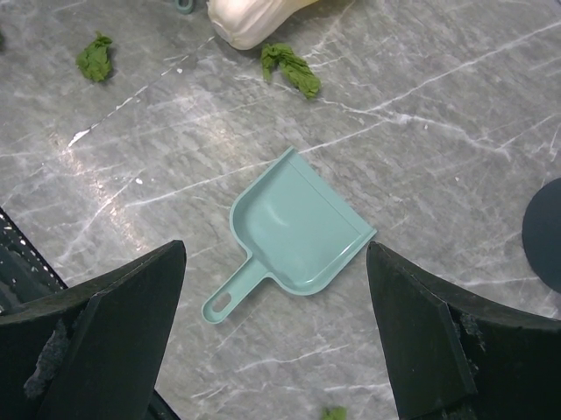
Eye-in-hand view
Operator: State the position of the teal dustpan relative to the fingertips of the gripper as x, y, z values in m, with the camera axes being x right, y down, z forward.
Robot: (0.020, 0.012, 0.259)
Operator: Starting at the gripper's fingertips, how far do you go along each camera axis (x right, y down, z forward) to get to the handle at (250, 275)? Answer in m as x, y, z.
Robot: (-0.035, 0.054, 0.226)
